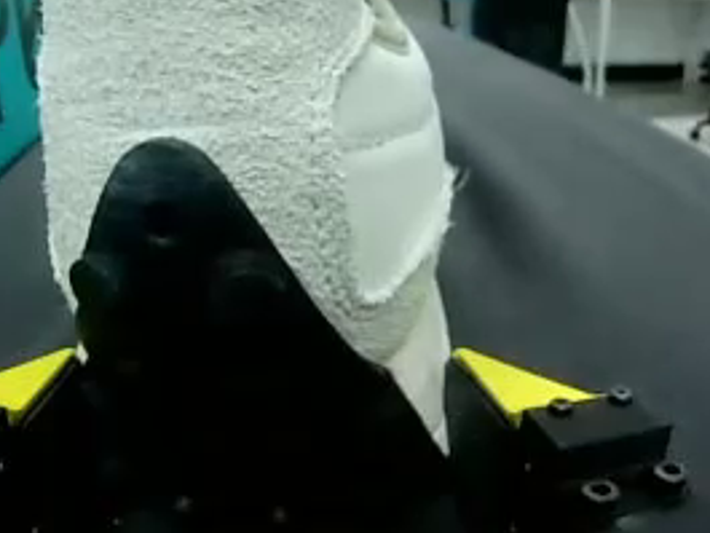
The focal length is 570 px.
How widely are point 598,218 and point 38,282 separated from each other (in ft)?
0.71

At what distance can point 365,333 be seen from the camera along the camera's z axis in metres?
0.08

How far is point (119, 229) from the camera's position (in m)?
0.07

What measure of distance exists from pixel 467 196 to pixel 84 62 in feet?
0.62

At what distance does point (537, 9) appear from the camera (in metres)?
1.98

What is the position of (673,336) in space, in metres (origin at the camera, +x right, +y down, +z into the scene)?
(0.096, 0.024, 0.150)

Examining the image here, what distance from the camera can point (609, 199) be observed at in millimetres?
230

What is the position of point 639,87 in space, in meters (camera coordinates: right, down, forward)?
(1.914, -1.079, 3.270)

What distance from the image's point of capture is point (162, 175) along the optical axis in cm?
7.0

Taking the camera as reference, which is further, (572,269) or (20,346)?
(572,269)

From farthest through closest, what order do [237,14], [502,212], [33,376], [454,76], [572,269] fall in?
[454,76], [502,212], [572,269], [33,376], [237,14]

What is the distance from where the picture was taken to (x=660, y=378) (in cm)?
13.6

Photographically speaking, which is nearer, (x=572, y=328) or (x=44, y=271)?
(x=572, y=328)

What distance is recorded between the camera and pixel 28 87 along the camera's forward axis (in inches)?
11.94

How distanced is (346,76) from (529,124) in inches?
10.90

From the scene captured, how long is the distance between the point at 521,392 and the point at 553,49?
2.36 metres

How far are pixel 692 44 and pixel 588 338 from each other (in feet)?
13.79

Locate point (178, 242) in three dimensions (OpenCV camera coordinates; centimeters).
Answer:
(-2.3, -0.3, 7.2)

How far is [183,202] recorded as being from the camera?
0.07 m

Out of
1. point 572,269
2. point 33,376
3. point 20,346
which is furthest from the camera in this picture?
point 572,269

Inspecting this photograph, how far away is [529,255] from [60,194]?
158 millimetres

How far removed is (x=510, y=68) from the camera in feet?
1.51

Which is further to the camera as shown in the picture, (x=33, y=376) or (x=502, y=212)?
(x=502, y=212)
